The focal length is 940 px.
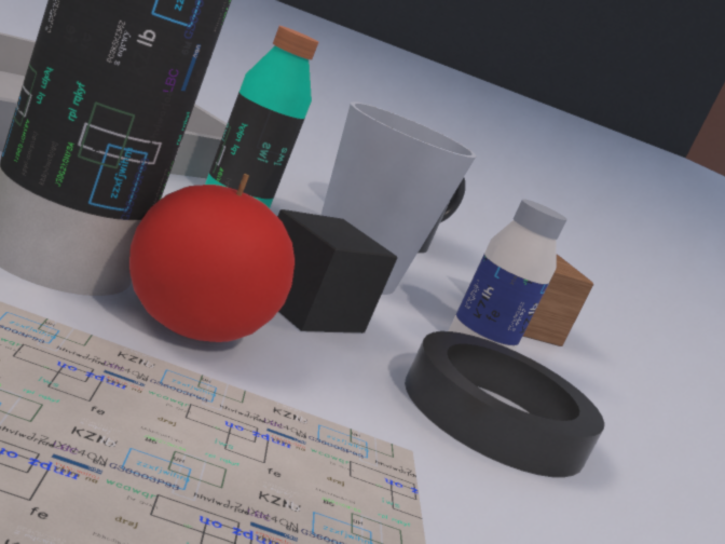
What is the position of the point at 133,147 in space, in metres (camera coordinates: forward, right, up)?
(0.420, -0.103, 0.056)

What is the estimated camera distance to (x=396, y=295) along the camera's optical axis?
0.64m

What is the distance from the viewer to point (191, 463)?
1.125 ft

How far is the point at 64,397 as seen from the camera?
35.0 centimetres

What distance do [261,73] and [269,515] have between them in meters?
0.39

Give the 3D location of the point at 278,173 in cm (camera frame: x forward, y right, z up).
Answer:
(67.5, -6.0, 7.1)

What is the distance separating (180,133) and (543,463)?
23.5 cm

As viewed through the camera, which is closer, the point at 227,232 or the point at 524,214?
the point at 227,232

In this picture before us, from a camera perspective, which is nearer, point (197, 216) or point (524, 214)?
point (197, 216)

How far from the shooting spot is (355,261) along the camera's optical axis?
20.00 inches

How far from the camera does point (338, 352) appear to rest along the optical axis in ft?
1.64

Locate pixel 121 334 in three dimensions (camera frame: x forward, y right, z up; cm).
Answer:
(41.8, -10.7, -2.8)

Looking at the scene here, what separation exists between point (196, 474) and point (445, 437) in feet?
0.50

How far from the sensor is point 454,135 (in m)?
1.70

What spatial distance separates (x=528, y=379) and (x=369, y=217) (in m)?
0.15

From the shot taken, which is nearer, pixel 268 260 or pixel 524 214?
pixel 268 260

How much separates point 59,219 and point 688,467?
0.38m

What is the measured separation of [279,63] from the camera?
2.127 feet

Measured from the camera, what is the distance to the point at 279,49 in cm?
65.1

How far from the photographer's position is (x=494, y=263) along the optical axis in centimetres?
57.2

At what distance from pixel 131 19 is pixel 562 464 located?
28.8 cm
